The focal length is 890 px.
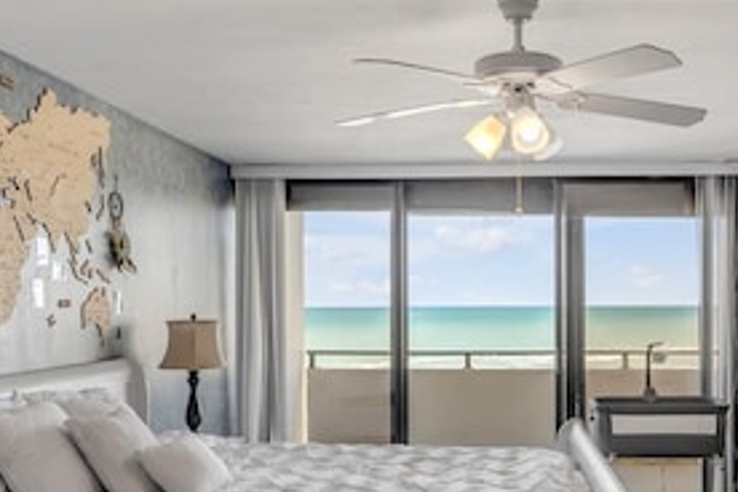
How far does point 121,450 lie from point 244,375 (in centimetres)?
312

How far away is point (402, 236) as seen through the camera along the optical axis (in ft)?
20.7

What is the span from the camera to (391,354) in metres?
6.31

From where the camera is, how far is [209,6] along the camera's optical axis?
9.95 feet

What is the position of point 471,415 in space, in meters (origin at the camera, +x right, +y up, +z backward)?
(0.76, -1.24, -6.35)

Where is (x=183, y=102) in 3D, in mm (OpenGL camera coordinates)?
(-871, 677, -4515)

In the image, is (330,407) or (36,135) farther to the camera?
(330,407)

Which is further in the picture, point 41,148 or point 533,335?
point 533,335

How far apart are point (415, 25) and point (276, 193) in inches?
131

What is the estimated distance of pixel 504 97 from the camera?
111 inches

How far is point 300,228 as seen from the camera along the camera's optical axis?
6585 mm

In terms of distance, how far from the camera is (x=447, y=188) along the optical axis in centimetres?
628

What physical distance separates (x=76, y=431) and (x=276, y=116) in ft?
6.95

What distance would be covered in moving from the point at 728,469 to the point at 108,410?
4118 mm

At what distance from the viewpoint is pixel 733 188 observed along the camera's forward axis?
583 centimetres

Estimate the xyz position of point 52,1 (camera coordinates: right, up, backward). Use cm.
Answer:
(-99, 77, -306)

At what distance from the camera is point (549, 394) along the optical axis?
6236 millimetres

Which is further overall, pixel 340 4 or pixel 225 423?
pixel 225 423

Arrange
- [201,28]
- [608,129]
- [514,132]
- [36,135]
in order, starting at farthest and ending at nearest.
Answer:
[608,129]
[36,135]
[201,28]
[514,132]

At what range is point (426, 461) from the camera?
3.77 m

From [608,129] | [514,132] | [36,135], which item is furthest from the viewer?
[608,129]

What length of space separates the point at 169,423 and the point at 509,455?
2.27 meters

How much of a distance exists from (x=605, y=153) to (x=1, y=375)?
12.1 ft
